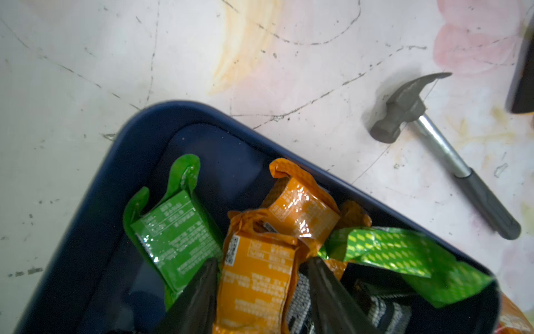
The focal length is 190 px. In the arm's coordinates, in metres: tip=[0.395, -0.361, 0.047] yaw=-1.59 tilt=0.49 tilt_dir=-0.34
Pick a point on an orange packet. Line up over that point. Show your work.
Orange packet: at (253, 283)
Going straight down, the gripper lands at: (263, 268)
Error right in the picture ≈ -0.006 m
Error up in the picture ≈ 0.001 m
Picture right, in the arm's axes = (cos(yaw), sin(yaw)) = (cos(-1.59), sin(-1.59)) = (-0.019, -1.000)
Picture up, in the arm's axes = (-sin(yaw), cos(yaw)) = (1.000, -0.019)
Move = error right × picture right + error up × picture up = -0.006 × (-0.019, -1.000) + 0.001 × (1.000, -0.019) = (0.001, 0.006) m
Goal = tip + move = (0.395, -0.361) + (0.001, 0.006) = (0.396, -0.355) m
Distance to move = √(0.001² + 0.006²) = 0.006 m
Already lined up (within 0.02 m)? 0.006 < 0.02, so yes
